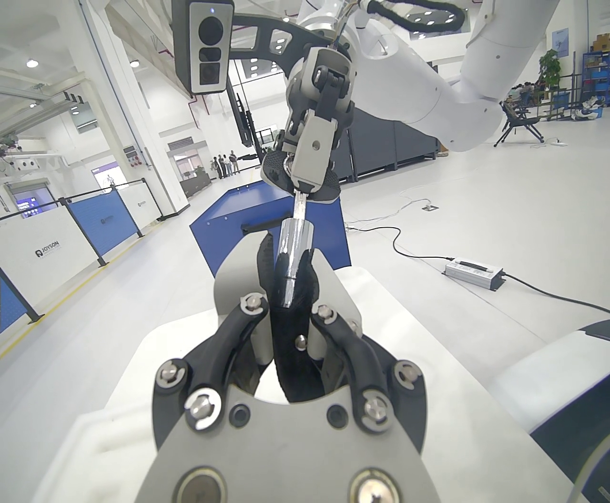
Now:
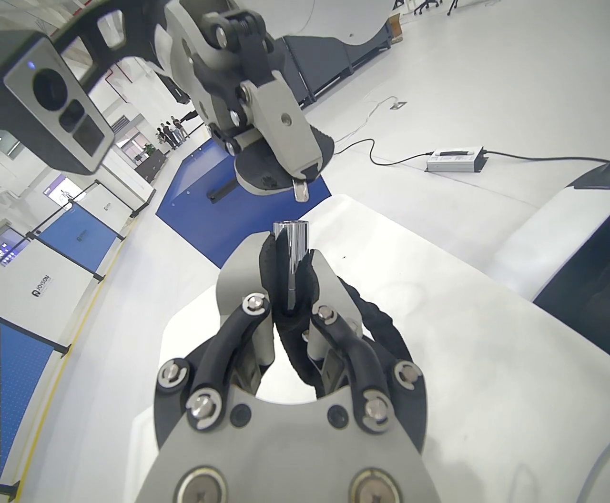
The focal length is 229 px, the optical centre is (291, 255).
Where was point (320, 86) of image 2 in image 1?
[365, 171]
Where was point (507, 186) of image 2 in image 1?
[519, 312]
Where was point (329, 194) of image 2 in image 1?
[349, 263]
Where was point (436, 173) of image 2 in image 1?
[452, 278]
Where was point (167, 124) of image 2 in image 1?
[224, 157]
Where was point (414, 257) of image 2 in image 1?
[419, 352]
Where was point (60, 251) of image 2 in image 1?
[80, 225]
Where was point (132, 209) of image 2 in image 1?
[162, 214]
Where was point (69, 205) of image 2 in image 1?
[109, 189]
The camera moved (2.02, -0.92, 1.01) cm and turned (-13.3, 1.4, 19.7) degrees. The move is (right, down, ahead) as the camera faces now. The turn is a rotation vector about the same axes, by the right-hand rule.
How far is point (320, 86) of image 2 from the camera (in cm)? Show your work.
Same point in image 1: (365, 171)
Lens distortion: small
Corrected for the turn = (365, 171) rotated by (13.3, -1.4, -19.7) degrees = (322, 82)
Shift in y = 82 - 86 = -4 px, too small to triangulate
Depth by eye: about 364.2 cm
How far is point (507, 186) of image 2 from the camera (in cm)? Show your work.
Same point in image 1: (519, 312)
Lens distortion: too large to triangulate
Depth by eye: about 101.8 cm
